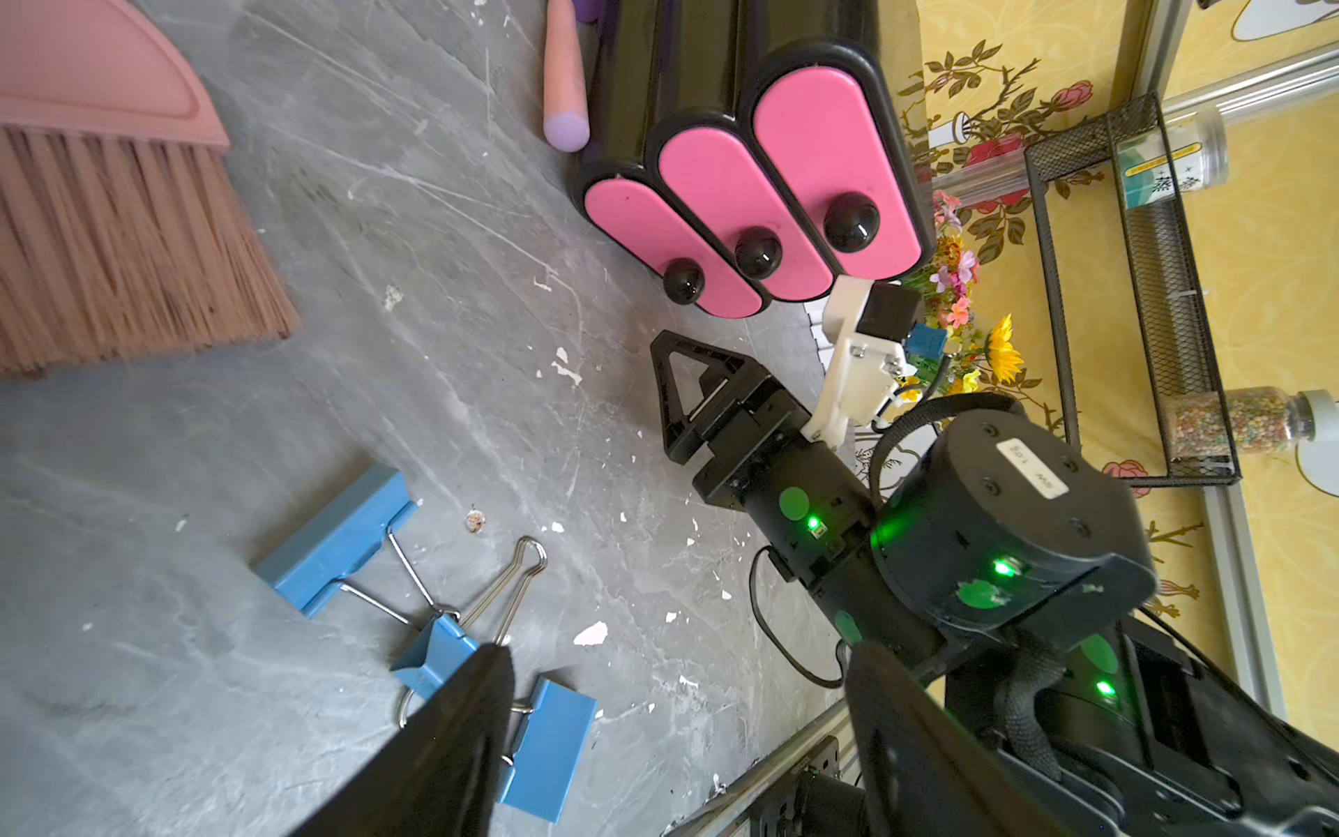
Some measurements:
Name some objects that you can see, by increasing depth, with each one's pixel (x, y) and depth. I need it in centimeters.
1. blue binder clip: [316, 563]; 16.6 cm
2. blue binder clip: [537, 780]; 23.1 cm
3. black pink drawer box: [751, 154]; 25.1 cm
4. pink cylindrical handle: [566, 124]; 26.4 cm
5. black wire shelf: [1181, 357]; 52.1 cm
6. yellow flower: [1003, 359]; 53.0 cm
7. clear plastic container: [1197, 140]; 53.1 cm
8. pink flower: [1078, 94]; 63.0 cm

